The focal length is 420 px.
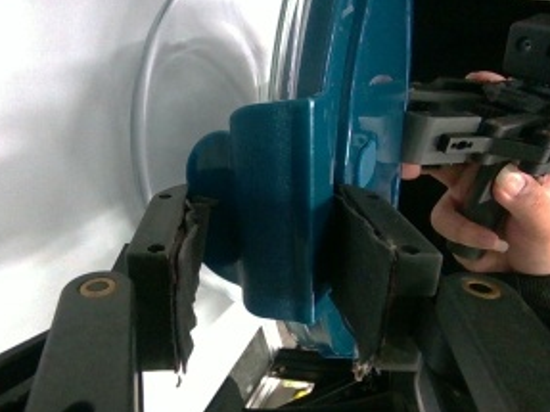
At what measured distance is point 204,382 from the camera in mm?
170

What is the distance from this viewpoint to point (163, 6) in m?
0.169

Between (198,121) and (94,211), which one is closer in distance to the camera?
(94,211)

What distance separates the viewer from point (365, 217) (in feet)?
0.298

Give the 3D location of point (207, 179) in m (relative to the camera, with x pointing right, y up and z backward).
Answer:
(-0.017, 0.007, -0.105)

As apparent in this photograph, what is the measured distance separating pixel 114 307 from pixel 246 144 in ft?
0.150

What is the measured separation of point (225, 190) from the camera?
10.3cm

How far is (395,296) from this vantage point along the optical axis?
0.076 metres

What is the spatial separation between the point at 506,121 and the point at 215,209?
17.7 centimetres

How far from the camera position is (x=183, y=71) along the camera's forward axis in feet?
0.573

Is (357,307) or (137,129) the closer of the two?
(357,307)

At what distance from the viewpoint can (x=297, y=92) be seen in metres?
0.100

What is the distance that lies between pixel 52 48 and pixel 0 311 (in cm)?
7.9

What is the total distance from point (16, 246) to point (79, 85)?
0.183ft

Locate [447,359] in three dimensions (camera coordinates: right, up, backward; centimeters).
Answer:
(2.7, -2.4, -6.9)

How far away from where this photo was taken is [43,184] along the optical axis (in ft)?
0.376

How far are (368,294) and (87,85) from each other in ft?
0.361

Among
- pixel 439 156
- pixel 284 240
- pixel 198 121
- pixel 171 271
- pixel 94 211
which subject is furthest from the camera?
pixel 439 156

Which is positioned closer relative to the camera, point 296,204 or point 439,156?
point 296,204

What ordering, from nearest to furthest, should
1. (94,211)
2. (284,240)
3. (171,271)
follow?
(171,271) → (284,240) → (94,211)

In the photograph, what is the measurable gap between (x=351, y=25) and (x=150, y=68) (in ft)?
0.280

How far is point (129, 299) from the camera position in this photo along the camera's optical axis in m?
0.064

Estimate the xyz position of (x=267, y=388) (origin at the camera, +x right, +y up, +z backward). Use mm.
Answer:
(-29, -609, -1392)
